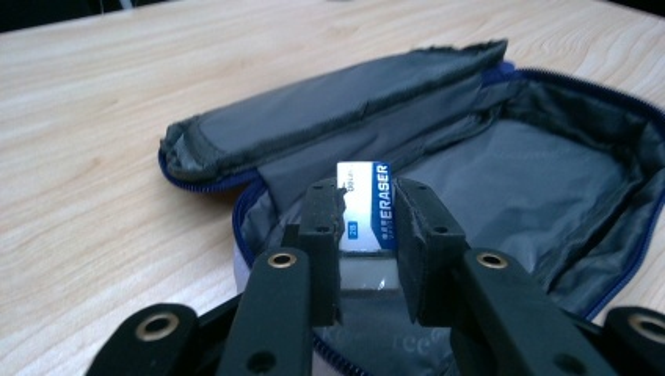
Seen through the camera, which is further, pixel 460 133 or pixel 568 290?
pixel 460 133

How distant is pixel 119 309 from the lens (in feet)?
0.48

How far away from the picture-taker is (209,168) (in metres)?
0.14

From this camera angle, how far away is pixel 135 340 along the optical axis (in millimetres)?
54

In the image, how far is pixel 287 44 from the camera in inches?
12.49

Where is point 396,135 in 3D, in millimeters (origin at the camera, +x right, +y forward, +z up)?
(36, 193, 30)

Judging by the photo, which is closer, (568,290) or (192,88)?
(568,290)

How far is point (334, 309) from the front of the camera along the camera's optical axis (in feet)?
0.26

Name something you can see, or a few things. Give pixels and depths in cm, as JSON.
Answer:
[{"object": "eraser", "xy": [364, 206], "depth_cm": 10.5}]

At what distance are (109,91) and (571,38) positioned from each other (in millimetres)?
428

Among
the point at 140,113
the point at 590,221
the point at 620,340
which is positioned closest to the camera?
the point at 620,340

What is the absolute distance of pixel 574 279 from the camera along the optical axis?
12.9 cm

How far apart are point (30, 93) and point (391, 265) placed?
1.011 feet

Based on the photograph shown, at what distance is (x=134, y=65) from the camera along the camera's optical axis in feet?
0.94

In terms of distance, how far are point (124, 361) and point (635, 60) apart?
0.43m

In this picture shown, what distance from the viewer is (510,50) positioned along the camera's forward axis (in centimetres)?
32.0

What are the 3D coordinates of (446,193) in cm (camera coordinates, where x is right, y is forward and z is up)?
(6.2, 18.6, -0.3)

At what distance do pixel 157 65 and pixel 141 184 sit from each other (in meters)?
0.14
